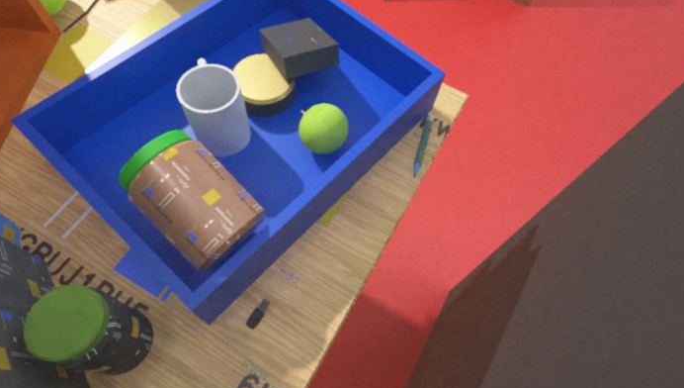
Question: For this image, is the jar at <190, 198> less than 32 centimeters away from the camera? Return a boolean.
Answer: False

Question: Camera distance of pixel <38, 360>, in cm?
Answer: 37.6 centimeters.

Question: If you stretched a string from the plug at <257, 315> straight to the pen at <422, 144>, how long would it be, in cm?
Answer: 29.7 centimeters.

